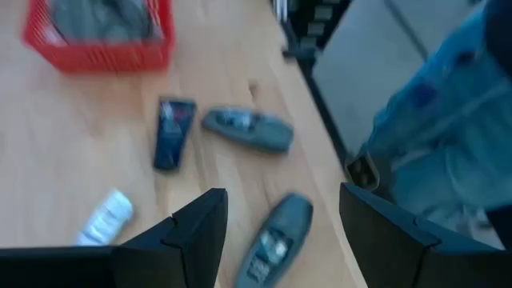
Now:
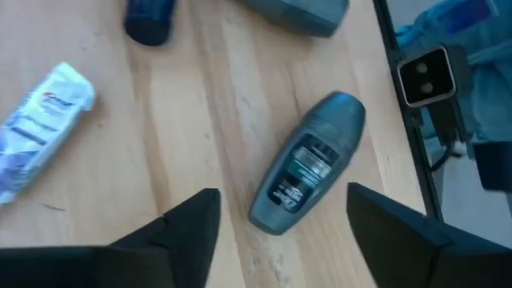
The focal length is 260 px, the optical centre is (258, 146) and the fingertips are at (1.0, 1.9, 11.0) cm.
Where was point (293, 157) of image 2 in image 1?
[262, 244]
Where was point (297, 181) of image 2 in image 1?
[265, 260]
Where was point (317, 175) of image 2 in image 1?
[279, 255]
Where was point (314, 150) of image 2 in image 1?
[276, 238]
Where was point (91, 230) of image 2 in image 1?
out of view
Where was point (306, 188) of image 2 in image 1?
[272, 265]
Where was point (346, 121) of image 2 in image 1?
[296, 214]
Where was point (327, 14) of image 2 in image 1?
[279, 142]
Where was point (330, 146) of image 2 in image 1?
[285, 235]
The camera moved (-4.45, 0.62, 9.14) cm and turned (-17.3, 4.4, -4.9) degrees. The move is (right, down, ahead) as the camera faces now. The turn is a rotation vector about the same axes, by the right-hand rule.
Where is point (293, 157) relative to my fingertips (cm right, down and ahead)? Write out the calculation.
Same point in image 1: (262, 244)
Lens distortion: small
With the camera's turn undone = (262, 244) rotated by (17.3, -4.4, 4.9) degrees = (238, 161)
Parallax in x = 238 - 293 = -55 px
Pixels from centre = 238 - 258 = -20 px
Depth = (focal length * move right - pixels from centre * move ahead) / parallax = (260 * (-4.45) - (-20) * 9.14) / (-55) = (-1157 - (-182.8)) / (-55) = -974.2 / (-55) = 17.7 cm
Right of the camera = (x - centre x) * depth / focal length = (293 - 258) * 17.7 / 260 = 2.4 cm
Down from the camera = (y - centre y) * depth / focal length = (157 - 146) * 17.7 / 260 = 0.7 cm
From the fingertips = (right, down, depth) - fingertips = (2.4, 0.7, 17.7) - (1.0, 1.9, 11.0) = (1.4, -1.2, 6.7) cm
Between the fingers? no
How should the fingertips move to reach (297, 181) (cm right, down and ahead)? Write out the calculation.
Same point in image 1: (265, 260)
Lens distortion: small
With the camera's turn undone = (265, 260) rotated by (17.3, -4.4, 4.9) degrees = (239, 175)
Parallax in x = 239 - 297 = -58 px
Pixels from centre = 239 - 258 = -19 px
Depth = (focal length * move right - pixels from centre * move ahead) / parallax = (260 * (-4.45) - (-19) * 9.14) / (-58) = (-1157 - (-173.66)) / (-58) = -983.34 / (-58) = 17.0 cm
Right of the camera = (x - centre x) * depth / focal length = (297 - 258) * 17.0 / 260 = 2.5 cm
Down from the camera = (y - centre y) * depth / focal length = (181 - 146) * 17.0 / 260 = 2.3 cm
From the fingertips = (right, down, depth) - fingertips = (2.5, 2.3, 17.0) - (1.0, 1.9, 11.0) = (1.5, 0.4, 6.0) cm
Between the fingers? no
